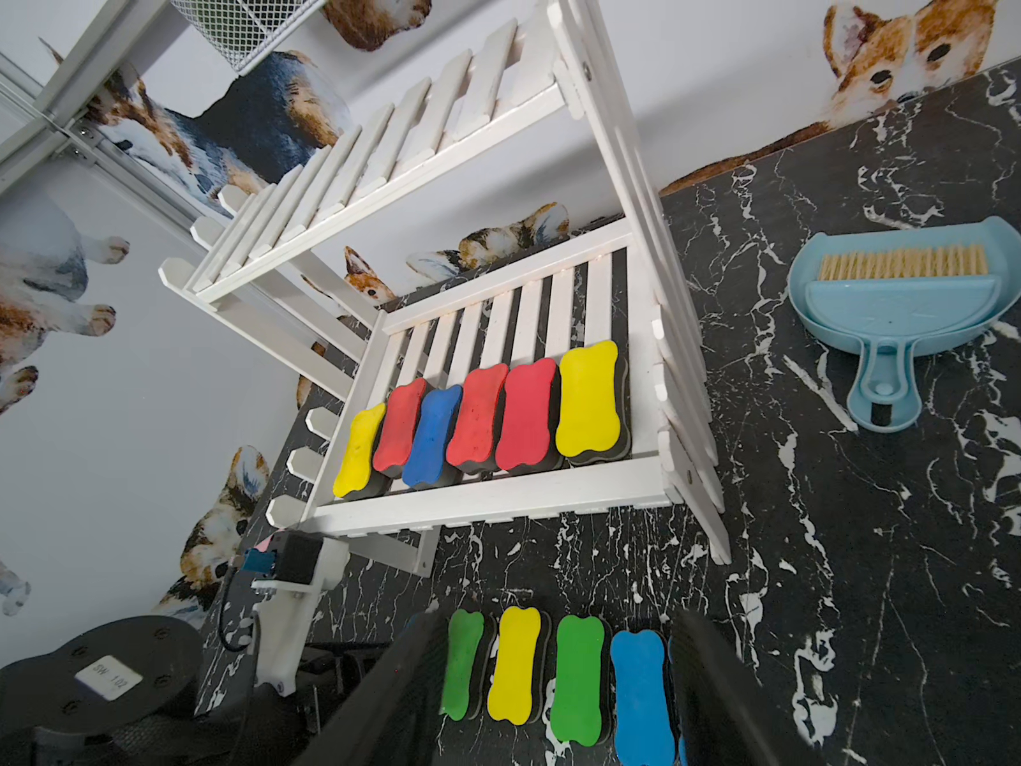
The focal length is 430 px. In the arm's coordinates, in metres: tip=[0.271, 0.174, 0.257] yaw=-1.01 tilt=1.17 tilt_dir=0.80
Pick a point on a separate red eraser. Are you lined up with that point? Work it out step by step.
Separate red eraser: pixel (401, 419)
Where the gripper would land if lowered vertically: (748, 700)
Error right in the picture ≈ -0.185 m
Error up in the picture ≈ 0.158 m
Picture right, in the arm's axes = (cos(yaw), sin(yaw)) = (cos(-1.01), sin(-1.01)) = (0.532, -0.847)
Picture up, in the arm's axes = (-sin(yaw), cos(yaw)) = (0.847, 0.532)
Move = error right × picture right + error up × picture up = -0.185 × (0.532, -0.847) + 0.158 × (0.847, 0.532) = (0.035, 0.241) m
Target = tip + move = (0.271, 0.174) + (0.035, 0.241) = (0.306, 0.415) m
Distance to move = √(0.035² + 0.241²) = 0.244 m
Lined up (within 0.02 m)? 0.244 ≥ 0.02, so no
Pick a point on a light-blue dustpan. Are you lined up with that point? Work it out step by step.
Light-blue dustpan: pixel (891, 320)
Where the gripper would land if lowered vertically: (748, 700)
Error right in the picture ≈ 0.157 m
Error up in the picture ≈ 0.213 m
Picture right, in the arm's axes = (cos(yaw), sin(yaw)) = (cos(-1.01), sin(-1.01)) = (0.532, -0.847)
Picture up, in the arm's axes = (-sin(yaw), cos(yaw)) = (0.847, 0.532)
Move = error right × picture right + error up × picture up = 0.157 × (0.532, -0.847) + 0.213 × (0.847, 0.532) = (0.264, -0.020) m
Target = tip + move = (0.271, 0.174) + (0.264, -0.020) = (0.535, 0.154) m
Distance to move = √(0.264² + (-0.020)²) = 0.265 m
Lined up (within 0.02 m)? 0.265 ≥ 0.02, so no
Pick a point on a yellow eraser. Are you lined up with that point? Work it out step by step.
Yellow eraser: pixel (358, 453)
Where the gripper would land if lowered vertically: (748, 700)
Error right in the picture ≈ -0.223 m
Error up in the picture ≈ 0.140 m
Picture right, in the arm's axes = (cos(yaw), sin(yaw)) = (cos(-1.01), sin(-1.01)) = (0.532, -0.847)
Picture up, in the arm's axes = (-sin(yaw), cos(yaw)) = (0.847, 0.532)
Move = error right × picture right + error up × picture up = -0.223 × (0.532, -0.847) + 0.140 × (0.847, 0.532) = (0.000, 0.263) m
Target = tip + move = (0.271, 0.174) + (0.000, 0.263) = (0.271, 0.437) m
Distance to move = √(0.000² + 0.263²) = 0.263 m
Lined up (within 0.02 m)? 0.263 ≥ 0.02, so no
